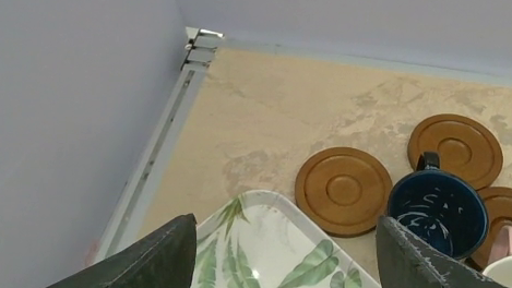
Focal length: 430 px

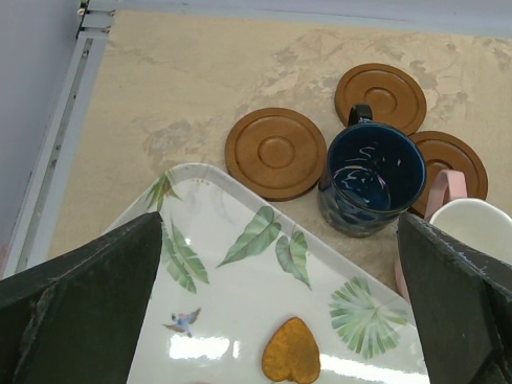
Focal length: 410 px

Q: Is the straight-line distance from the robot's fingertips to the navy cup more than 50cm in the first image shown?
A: Nope
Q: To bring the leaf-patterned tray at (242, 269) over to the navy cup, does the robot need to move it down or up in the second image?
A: Up
